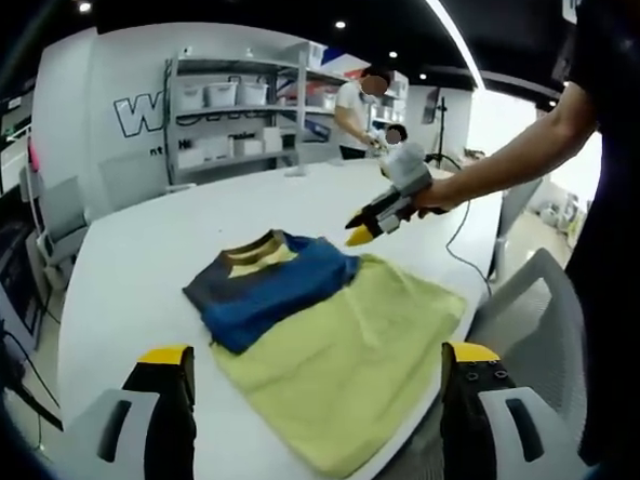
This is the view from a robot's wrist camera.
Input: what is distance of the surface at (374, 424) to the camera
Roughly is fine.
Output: 18 cm or so.
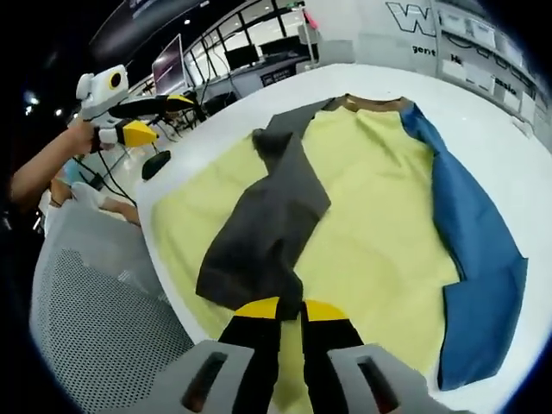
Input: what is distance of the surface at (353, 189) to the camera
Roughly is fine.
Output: 17 cm or so.
